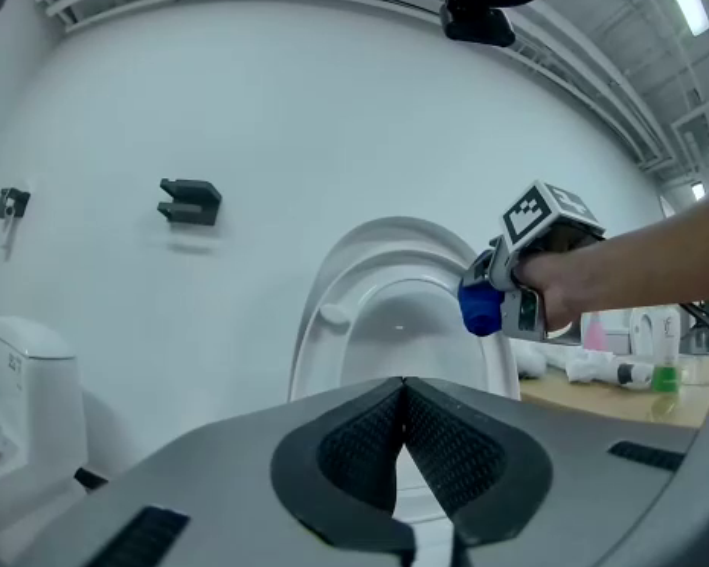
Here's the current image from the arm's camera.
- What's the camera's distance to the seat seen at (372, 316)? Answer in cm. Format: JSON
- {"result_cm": 41.6}
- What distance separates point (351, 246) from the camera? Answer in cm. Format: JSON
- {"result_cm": 43.7}
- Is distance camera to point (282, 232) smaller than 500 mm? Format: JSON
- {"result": false}
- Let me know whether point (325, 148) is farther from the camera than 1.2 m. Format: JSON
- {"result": false}
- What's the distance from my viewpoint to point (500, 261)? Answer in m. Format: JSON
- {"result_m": 0.213}
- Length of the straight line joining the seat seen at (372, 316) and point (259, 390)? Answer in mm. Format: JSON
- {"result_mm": 483}
